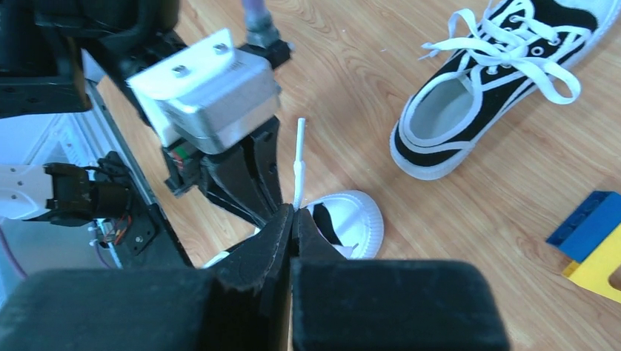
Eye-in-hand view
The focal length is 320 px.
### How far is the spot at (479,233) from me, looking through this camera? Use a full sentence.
The estimated depth of the spot at (479,233) from the camera is 13.0 inches.

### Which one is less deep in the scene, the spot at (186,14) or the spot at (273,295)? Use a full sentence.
The spot at (186,14) and the spot at (273,295) differ in depth, and the closer of them is the spot at (273,295).

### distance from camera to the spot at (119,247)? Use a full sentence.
Relative to the camera, the spot at (119,247) sits at a depth of 21.7 inches.

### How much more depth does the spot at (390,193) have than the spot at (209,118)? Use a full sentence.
Depth-wise, the spot at (390,193) exceeds the spot at (209,118) by 9.9 inches.

